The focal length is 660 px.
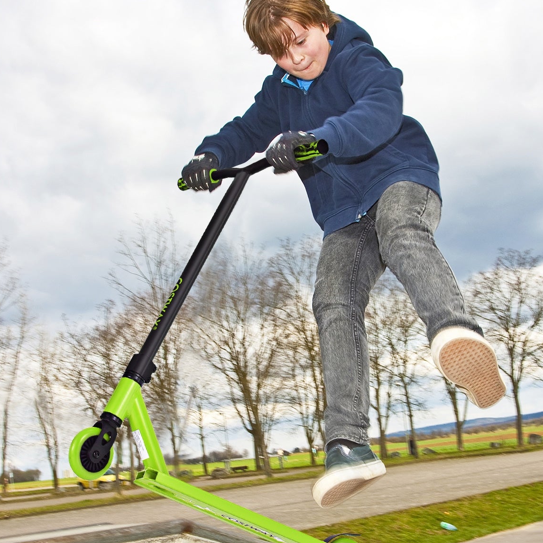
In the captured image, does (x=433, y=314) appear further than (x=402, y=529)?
No

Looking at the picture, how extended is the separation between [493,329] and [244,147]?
2855 cm

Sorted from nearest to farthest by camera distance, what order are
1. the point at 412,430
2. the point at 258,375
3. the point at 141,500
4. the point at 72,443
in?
the point at 72,443 → the point at 141,500 → the point at 258,375 → the point at 412,430

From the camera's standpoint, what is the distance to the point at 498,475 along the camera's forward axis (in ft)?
57.4

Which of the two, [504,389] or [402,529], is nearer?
[504,389]

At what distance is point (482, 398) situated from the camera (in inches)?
101

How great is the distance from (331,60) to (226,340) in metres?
19.6

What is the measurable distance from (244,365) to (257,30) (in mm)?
20514

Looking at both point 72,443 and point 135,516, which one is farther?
point 135,516

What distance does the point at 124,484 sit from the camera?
82.2 feet

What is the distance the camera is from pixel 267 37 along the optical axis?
2.69 meters

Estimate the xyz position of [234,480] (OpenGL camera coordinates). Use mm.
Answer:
(-1516, -8654, -26930)

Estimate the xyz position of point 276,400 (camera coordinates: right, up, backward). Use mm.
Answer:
(186, -5075, -25816)

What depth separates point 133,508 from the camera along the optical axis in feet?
52.0

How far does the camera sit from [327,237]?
9.87ft

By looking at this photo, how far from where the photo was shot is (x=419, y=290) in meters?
2.48

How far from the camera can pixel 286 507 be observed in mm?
13508

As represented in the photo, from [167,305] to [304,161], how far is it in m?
0.87

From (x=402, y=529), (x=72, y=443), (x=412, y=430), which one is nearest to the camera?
(x=72, y=443)

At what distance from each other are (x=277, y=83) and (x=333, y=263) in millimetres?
947

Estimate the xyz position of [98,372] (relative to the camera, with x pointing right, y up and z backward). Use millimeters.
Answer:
(-5615, -3292, -21218)

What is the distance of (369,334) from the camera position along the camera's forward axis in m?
25.3

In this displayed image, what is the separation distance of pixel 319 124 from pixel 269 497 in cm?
1484
